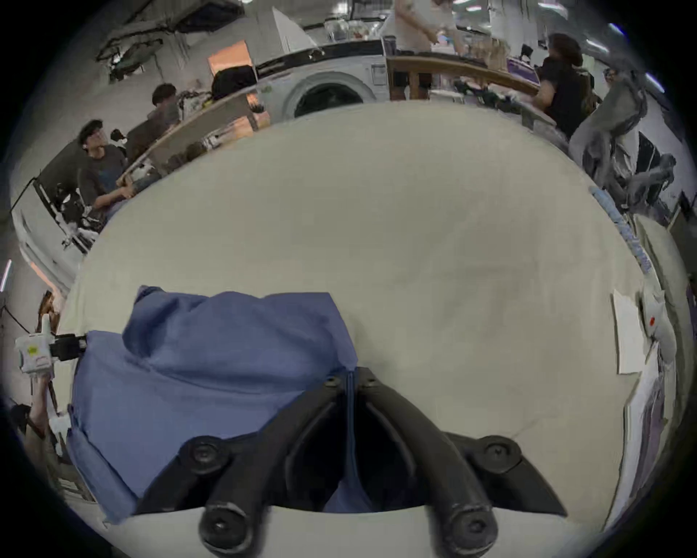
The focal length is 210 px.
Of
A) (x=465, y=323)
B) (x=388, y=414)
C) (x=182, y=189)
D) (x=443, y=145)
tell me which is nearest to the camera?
(x=388, y=414)

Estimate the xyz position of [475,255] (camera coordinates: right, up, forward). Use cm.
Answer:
(10.0, 1.9, 14.2)

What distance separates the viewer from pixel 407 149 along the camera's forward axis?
0.261m

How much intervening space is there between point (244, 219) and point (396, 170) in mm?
191

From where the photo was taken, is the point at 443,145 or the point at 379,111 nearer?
the point at 443,145

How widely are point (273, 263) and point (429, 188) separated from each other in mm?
175

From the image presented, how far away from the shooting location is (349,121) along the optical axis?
1.303 ft

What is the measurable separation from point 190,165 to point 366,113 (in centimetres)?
66.8

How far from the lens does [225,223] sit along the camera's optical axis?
22.3 centimetres

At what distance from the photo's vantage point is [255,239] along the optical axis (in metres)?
0.191

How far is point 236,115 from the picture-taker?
66.2 cm

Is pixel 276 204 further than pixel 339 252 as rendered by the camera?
Yes

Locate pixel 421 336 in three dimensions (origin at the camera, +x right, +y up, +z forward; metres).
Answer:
(0.044, -0.035, 0.118)

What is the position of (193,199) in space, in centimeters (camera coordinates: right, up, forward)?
(-30.0, 15.5, 30.7)

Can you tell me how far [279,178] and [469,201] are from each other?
246 millimetres

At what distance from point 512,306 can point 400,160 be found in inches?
8.79

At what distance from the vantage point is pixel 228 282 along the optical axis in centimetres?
16.5

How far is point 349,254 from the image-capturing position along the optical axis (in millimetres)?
161

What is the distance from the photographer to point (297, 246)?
0.575 ft

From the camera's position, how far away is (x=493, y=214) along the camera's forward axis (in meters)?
0.165

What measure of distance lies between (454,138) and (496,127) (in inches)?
8.99

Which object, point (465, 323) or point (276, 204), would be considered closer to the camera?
point (465, 323)

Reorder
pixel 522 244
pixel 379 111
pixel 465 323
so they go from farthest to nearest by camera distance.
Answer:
pixel 379 111
pixel 522 244
pixel 465 323
